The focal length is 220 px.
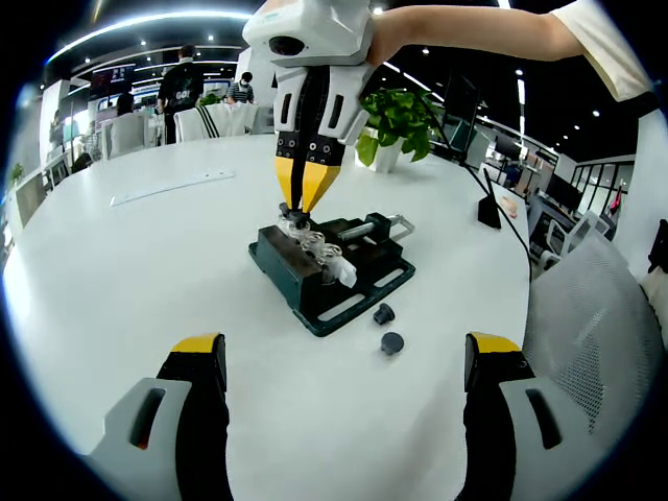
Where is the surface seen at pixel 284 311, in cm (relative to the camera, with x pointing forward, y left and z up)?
(18.6, 5.1, -6.2)

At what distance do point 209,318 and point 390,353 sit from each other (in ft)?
0.51

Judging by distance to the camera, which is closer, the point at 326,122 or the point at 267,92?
the point at 326,122

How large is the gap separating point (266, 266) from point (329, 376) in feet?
0.40

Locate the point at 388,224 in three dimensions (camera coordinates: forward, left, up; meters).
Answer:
(0.269, -0.059, 0.021)

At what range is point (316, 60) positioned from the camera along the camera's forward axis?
0.12 m

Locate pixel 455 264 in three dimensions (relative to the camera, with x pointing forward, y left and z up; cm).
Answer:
(30.4, -17.4, -3.4)

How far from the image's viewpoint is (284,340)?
161 millimetres

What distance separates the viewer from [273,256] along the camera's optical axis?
0.19m

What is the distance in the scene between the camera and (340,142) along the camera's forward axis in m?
0.15

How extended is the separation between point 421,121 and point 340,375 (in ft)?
2.09

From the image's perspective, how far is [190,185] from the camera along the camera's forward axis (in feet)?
1.23

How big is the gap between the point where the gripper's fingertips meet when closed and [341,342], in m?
0.06

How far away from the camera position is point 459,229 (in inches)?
16.73

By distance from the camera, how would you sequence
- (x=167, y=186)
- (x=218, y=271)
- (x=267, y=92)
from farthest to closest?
(x=267, y=92) → (x=167, y=186) → (x=218, y=271)

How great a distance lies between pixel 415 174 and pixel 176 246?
2.534 ft

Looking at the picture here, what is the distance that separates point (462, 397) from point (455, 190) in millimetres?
747

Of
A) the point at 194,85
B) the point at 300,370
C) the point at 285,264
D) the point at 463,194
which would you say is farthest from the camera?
the point at 194,85

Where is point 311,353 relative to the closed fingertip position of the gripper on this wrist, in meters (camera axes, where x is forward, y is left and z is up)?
(0.041, 0.027, -0.029)

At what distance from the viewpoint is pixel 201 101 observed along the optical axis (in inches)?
77.31

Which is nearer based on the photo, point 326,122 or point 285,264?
point 326,122

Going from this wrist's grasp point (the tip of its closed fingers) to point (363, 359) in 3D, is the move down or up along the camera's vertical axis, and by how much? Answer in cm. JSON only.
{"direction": "down", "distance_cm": 3.6}

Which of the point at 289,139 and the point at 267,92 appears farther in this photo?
the point at 267,92

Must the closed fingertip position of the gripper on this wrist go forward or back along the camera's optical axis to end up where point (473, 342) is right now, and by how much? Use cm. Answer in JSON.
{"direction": "back", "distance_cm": 2.9}

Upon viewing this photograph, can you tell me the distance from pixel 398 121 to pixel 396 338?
22.36 inches

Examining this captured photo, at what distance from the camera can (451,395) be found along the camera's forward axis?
13.3 centimetres

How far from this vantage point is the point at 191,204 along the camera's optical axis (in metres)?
0.31
